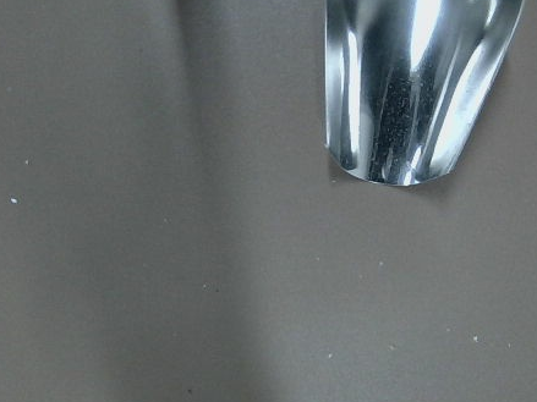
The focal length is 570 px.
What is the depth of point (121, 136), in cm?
32.1
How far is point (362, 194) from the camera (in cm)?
32.1
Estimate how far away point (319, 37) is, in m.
0.317
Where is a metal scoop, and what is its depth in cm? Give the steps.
Pixel: (422, 51)
Opposite edges: (324, 58), (503, 58)
Size in the image = 503 - 324 = 179 px
True size ≈ 9.2 cm
Depth = focal length × true size / size in the image = 570 × 9.2 / 179 = 29.3 cm
